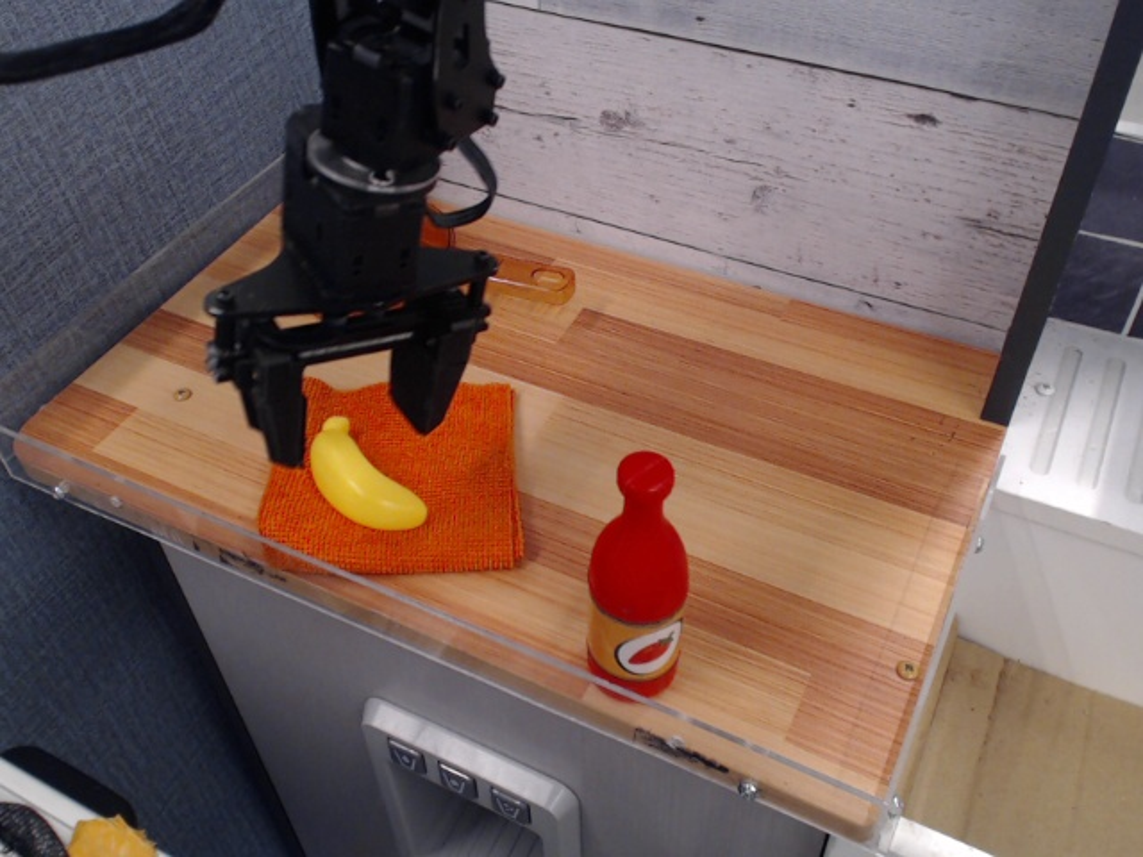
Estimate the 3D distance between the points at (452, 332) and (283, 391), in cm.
6.2
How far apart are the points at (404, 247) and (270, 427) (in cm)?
7.4
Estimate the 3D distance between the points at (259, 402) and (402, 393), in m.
0.072
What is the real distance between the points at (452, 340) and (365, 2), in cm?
11.2
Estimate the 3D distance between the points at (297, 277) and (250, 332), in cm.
2.4
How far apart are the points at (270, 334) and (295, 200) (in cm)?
4.6
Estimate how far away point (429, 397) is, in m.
0.393
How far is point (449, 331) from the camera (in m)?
0.374
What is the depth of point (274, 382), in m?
0.343
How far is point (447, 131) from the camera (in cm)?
31.5
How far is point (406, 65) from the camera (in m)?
0.297
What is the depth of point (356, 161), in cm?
32.0
